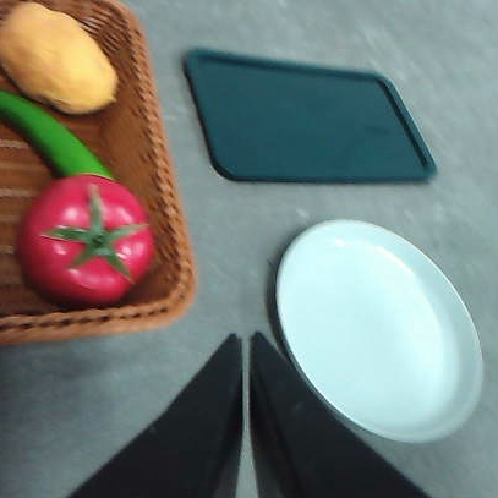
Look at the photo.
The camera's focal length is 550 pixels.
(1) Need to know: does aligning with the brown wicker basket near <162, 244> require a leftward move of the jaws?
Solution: yes
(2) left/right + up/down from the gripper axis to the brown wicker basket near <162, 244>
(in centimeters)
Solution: 5.6 cm left and 7.3 cm down
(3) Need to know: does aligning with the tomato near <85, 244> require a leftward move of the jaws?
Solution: yes
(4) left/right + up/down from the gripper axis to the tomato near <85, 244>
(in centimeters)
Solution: 9.2 cm left and 5.3 cm down
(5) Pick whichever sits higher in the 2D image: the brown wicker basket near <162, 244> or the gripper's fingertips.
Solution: the brown wicker basket near <162, 244>
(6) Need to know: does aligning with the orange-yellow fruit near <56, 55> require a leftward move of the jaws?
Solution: yes
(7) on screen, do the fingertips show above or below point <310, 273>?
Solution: below
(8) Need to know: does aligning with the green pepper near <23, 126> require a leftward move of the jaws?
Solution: yes
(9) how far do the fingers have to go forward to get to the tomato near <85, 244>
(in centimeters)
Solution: around 18.2 cm
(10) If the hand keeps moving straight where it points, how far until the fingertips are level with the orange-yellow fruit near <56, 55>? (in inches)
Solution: around 12.1 in
